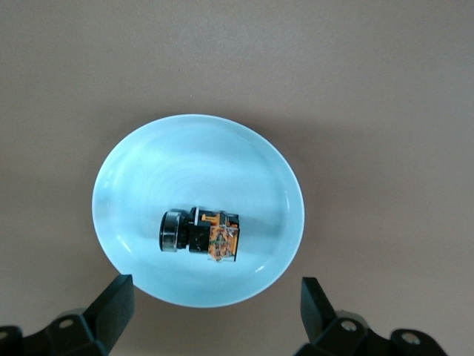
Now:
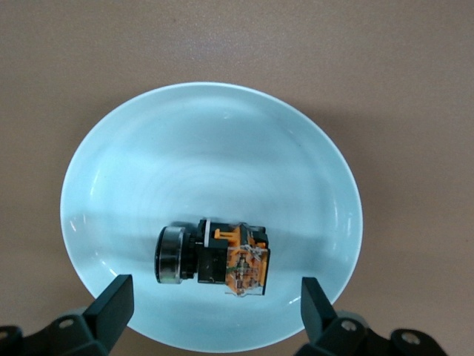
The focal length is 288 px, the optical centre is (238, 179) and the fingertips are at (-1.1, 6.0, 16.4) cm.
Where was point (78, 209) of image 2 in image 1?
[104, 198]
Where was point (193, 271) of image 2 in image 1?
[186, 242]
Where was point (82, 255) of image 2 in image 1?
[105, 231]
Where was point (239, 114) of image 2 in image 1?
[222, 134]
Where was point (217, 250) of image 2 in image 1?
[203, 227]
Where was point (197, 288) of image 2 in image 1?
[188, 256]
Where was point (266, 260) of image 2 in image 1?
[237, 236]
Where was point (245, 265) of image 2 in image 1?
[222, 239]
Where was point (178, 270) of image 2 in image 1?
[176, 242]
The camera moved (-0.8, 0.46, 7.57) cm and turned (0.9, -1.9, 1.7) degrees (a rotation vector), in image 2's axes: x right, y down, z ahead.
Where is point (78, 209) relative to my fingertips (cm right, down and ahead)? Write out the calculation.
In image 1: (104, 198)
Lens distortion: small
Corrected for the turn = (104, 198) rotated by (-0.9, 1.9, -1.7) degrees = (116, 206)
Disparity in x = 116 − 78 = 38 px
Pixels from centre = 116 − 238 = -122 px
Depth = (focal length × move right − pixels from centre × move ahead) ÷ disparity = (288 × (-0.8) − (-122) × 7.57) ÷ 38 = (-230.4 − (-923.54)) ÷ 38 = 693.14 ÷ 38 = 18.2 cm
Right of the camera = (x − centre x) × depth ÷ focal length = (78 − 238) × 18.2 ÷ 288 = -10.1 cm
Down from the camera = (y − centre y) × depth ÷ focal length = (209 − 179) × 18.2 ÷ 288 = 1.9 cm
Offset = (right, down, depth) − fingertips = (-10.1, 1.9, 18.2) − (-1.1, 6.0, 16.4) = (-9.0, -4.1, 1.8) cm
If I closed now, would that point be between the fingertips? no
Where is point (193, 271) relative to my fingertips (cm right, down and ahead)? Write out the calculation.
In image 1: (186, 242)
Lens distortion: small
Corrected for the turn = (186, 242) rotated by (-0.9, 1.9, -1.7) degrees = (198, 248)
Disparity in y = 248 − 271 = -23 px
Pixels from centre = 248 − 179 = 69 px
Depth = (focal length × move down − pixels from centre × move ahead) ÷ disparity = (288 × 0.46 − 69 × 7.57) ÷ (-23) = (132.48 − 522.33) ÷ (-23) = -389.85 ÷ (-23) = 16.9 cm
Right of the camera = (x − centre x) × depth ÷ focal length = (193 − 238) × 16.9 ÷ 288 = -2.6 cm
Down from the camera = (y − centre y) × depth ÷ focal length = (271 − 179) × 16.9 ÷ 288 = 5.4 cm
Offset = (right, down, depth) − fingertips = (-2.6, 5.4, 16.9) − (-1.1, 6.0, 16.4) = (-1.5, -0.6, 0.5) cm
If I closed now, would that point be between the fingertips? maybe
